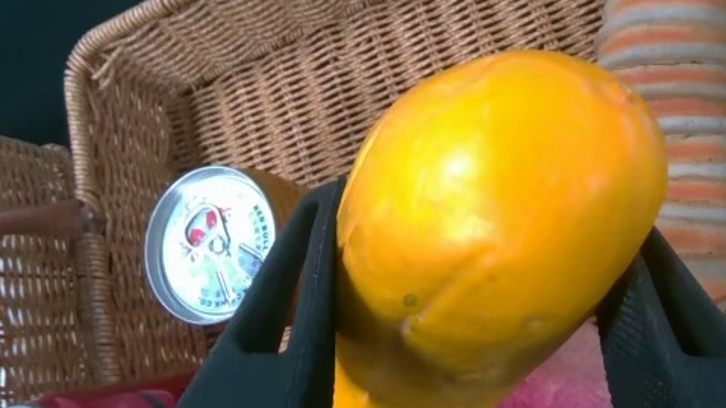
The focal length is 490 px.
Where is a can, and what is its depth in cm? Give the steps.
Location: (225, 208)
Edges: (166, 309), (245, 171)
Size in pixels = sqrt((245 - 166)^2 + (309 - 171)^2) = 159 px
Physical size: about 6.3 cm
Depth = focal length * physical size / size in pixels = 490 * 6.3 / 159 = 19.4 cm
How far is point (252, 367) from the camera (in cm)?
8.3
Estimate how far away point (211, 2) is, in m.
0.258
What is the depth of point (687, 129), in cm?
19.0
